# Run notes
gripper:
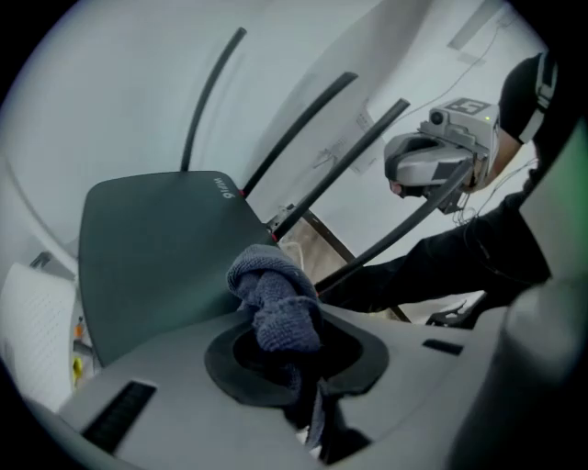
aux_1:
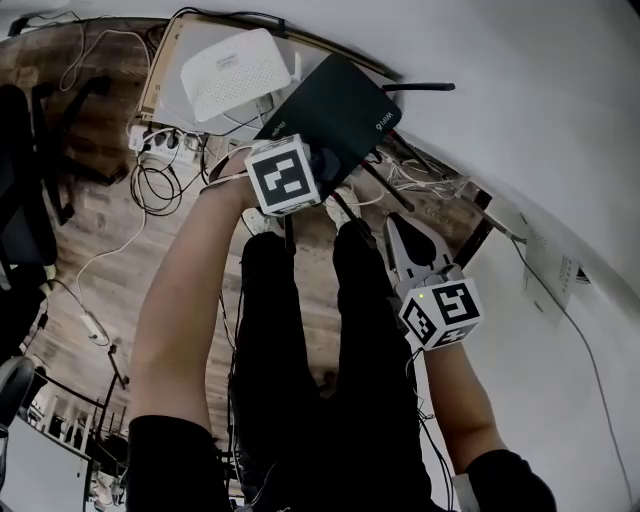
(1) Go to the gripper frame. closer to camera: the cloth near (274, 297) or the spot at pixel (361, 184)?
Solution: cloth near (274, 297)
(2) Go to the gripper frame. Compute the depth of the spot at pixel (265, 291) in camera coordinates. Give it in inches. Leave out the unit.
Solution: 2.9
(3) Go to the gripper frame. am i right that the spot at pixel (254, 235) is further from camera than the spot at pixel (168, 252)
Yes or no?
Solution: yes
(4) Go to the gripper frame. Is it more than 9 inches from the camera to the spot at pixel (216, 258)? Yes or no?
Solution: no
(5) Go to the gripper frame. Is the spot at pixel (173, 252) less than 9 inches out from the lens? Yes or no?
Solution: yes
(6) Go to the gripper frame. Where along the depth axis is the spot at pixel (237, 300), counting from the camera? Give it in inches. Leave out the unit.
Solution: 4.3
